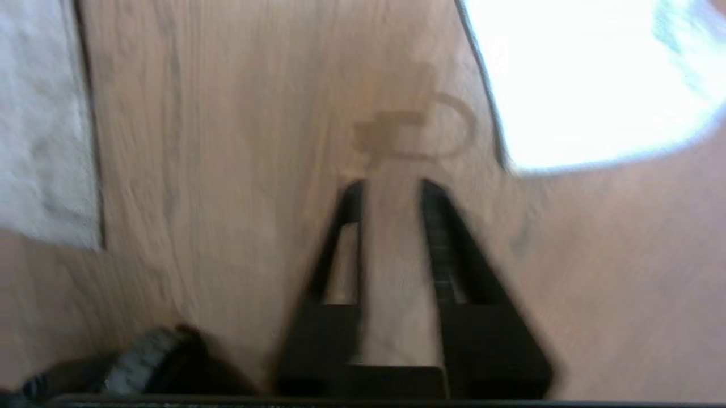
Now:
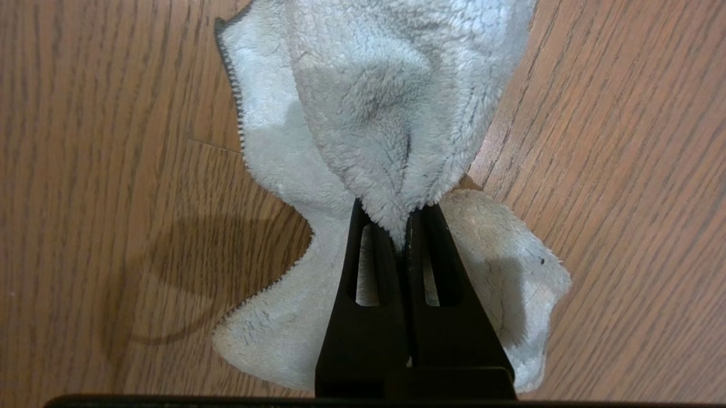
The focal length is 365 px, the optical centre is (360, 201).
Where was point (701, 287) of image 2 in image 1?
out of view
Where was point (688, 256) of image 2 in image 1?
out of view
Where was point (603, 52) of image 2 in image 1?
out of view
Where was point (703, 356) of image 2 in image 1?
out of view
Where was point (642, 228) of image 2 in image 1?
out of view
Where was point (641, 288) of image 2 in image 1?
out of view
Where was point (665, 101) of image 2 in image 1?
out of view
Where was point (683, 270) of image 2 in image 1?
out of view
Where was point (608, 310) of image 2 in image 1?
out of view
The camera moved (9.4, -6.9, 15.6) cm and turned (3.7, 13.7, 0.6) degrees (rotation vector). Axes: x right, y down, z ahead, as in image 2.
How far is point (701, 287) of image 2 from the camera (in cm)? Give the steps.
Match in image 1: out of view, so can't triangulate
Depth ≈ 21.0 cm
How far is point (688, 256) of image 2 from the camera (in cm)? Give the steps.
Match in image 1: out of view, so can't triangulate
Depth ≈ 20.5 cm
